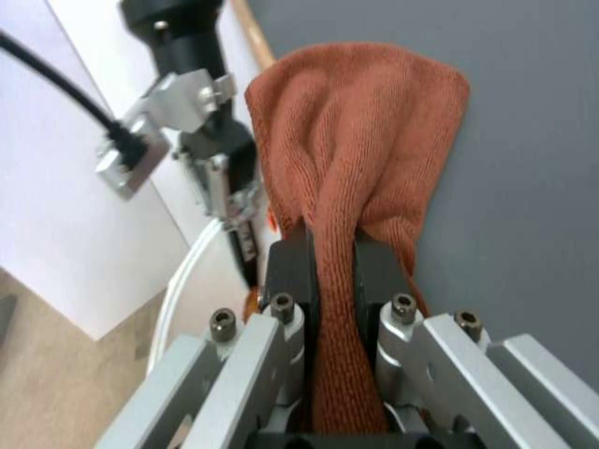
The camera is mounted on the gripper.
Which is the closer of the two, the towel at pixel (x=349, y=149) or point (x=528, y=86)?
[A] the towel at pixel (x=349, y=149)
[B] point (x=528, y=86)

[A] the towel at pixel (x=349, y=149)

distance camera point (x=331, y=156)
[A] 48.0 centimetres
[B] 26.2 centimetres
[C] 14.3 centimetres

[C] 14.3 centimetres

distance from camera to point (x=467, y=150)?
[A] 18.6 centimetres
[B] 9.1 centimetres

[A] 18.6 centimetres

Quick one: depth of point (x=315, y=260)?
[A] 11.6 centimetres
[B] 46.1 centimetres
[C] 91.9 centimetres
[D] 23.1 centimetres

[A] 11.6 centimetres

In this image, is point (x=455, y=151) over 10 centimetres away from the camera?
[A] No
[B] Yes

[B] Yes

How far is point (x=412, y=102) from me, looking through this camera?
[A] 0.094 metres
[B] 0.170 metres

[B] 0.170 metres

